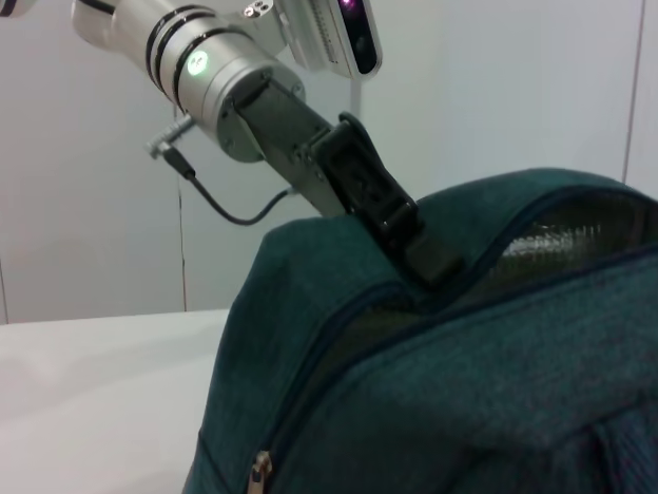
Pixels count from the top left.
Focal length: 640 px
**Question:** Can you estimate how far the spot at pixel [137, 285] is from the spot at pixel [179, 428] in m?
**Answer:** 0.95 m

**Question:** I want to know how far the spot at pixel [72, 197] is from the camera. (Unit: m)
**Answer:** 1.34 m

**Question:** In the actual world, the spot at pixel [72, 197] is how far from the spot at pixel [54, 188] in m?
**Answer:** 0.04 m

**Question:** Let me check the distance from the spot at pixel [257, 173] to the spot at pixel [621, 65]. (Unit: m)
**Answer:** 0.96 m

